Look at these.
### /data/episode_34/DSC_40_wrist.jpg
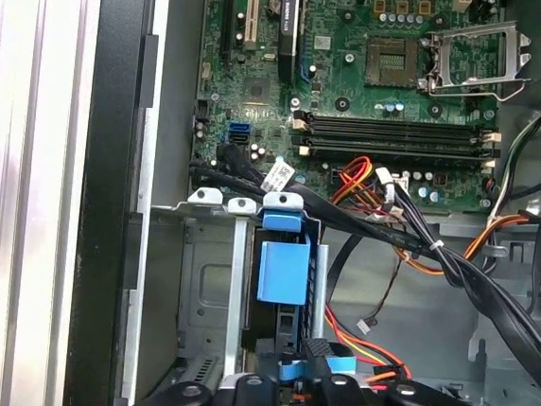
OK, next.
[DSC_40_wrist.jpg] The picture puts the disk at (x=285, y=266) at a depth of 16.3 cm.
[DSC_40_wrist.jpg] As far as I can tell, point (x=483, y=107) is 30.8 cm from the camera.
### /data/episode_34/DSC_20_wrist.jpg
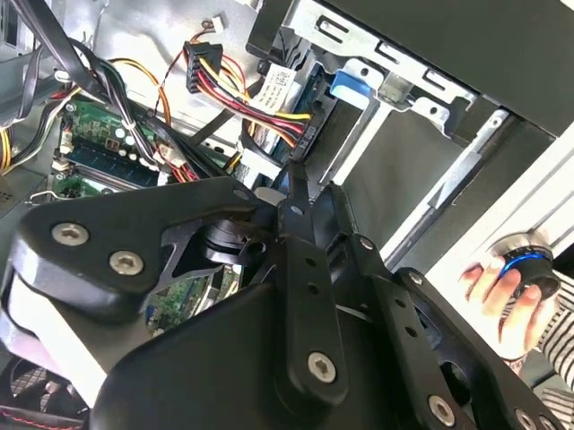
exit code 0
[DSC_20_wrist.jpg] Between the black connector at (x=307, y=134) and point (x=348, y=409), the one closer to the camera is point (x=348, y=409).
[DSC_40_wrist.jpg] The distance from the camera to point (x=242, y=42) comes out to 31.2 cm.
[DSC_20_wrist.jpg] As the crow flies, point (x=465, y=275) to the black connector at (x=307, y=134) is 35.4 cm.
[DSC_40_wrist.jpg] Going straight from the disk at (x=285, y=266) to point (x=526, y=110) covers 27.8 cm.
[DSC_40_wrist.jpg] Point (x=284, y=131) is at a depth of 31.1 cm.
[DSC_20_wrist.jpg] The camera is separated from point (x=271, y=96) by 16.2 cm.
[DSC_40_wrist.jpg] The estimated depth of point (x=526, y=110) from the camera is 31.5 cm.
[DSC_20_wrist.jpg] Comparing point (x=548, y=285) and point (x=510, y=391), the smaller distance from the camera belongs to point (x=510, y=391).
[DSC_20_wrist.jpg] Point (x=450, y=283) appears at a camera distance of 43.7 cm.
